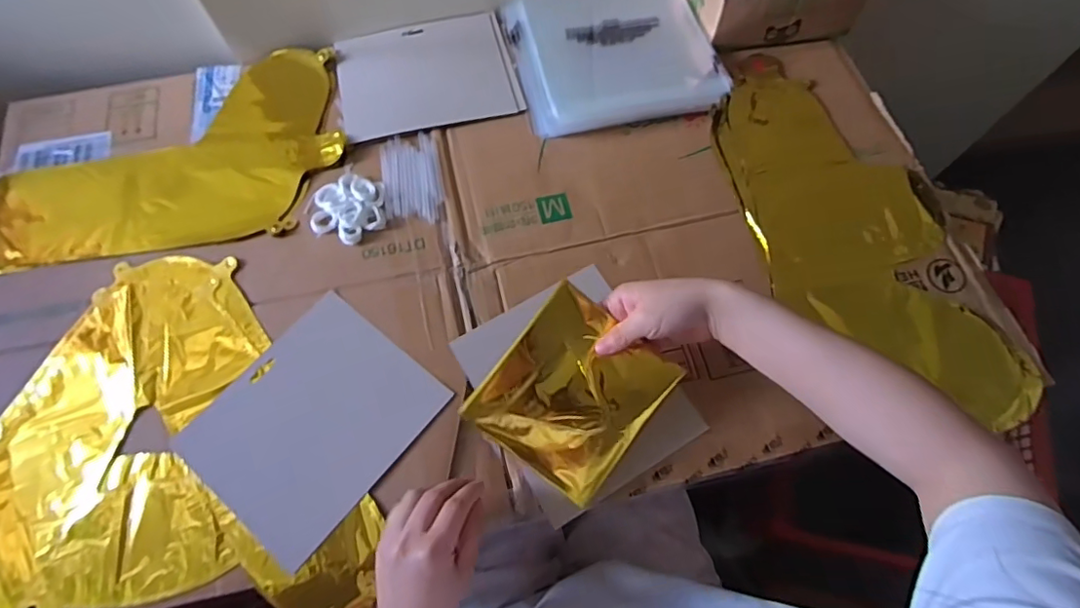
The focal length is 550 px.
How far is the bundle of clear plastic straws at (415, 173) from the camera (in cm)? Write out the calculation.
Endpoints: (420, 133), (431, 223)
Actual size ≈ 9.8 cm
Size in pixels = √((431 - 420)² + (223 - 133)²) = 91 px
Depth = focal length · actual size / size in pixels = 550 · 9.8 / 91 = 59.2 cm
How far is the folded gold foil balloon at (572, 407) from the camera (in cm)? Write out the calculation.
Endpoints: (606, 309), (501, 446)
Actual size ≈ 14.8 cm
Size in pixels = √((606 - 501)² + (446 - 309)²) = 173 px
Depth = focal length · actual size / size in pixels = 550 · 14.8 / 173 = 47.1 cm
